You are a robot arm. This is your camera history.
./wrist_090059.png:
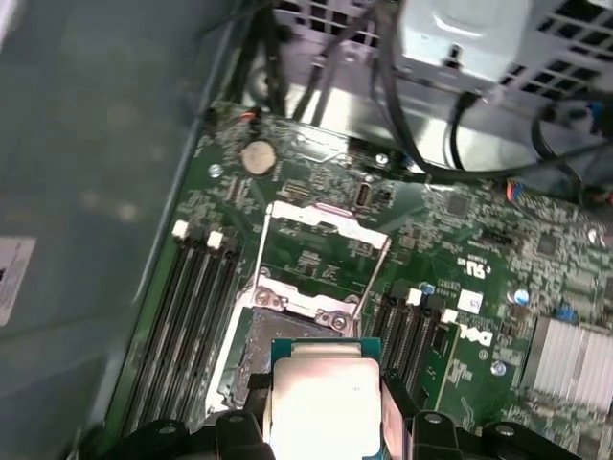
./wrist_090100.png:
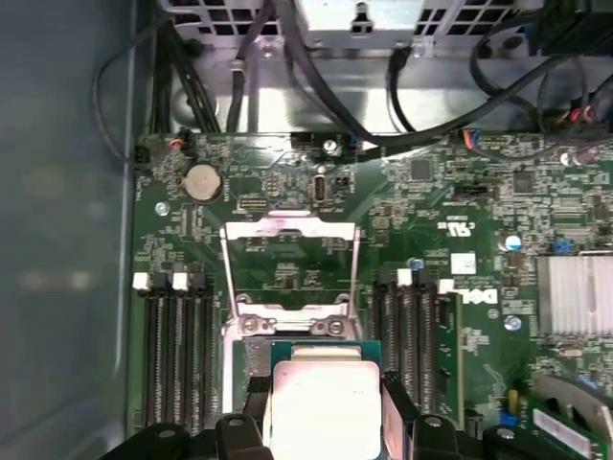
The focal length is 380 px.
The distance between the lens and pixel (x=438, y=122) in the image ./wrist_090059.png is 246 mm.
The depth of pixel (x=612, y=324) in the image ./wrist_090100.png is 199 mm.
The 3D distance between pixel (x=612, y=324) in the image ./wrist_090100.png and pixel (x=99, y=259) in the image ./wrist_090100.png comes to 266 mm.
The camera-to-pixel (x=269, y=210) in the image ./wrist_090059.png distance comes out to 226 mm.
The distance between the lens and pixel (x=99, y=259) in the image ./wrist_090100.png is 185 mm.
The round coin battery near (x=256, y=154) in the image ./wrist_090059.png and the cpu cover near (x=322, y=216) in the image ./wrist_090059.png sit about 54 mm from each other.
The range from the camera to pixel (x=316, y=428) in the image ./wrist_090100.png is 147 mm.
